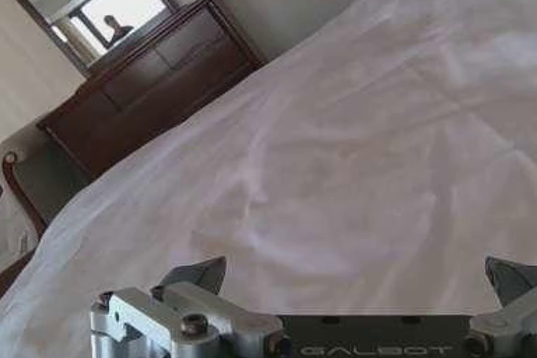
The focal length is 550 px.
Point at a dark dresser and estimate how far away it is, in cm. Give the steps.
Pixel: (195, 55)
Edge pixels: (62, 146), (235, 26)
Size in the image = √((235 − 62)² + (146 − 26)²) = 211 px
Real size ≈ 114.7 cm
Distance = focal length × real size ÷ size in the image = 550 × 114.7 ÷ 211 = 299.0 cm
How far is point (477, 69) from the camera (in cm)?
57.2
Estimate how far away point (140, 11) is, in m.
3.231
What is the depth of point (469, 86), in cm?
55.8
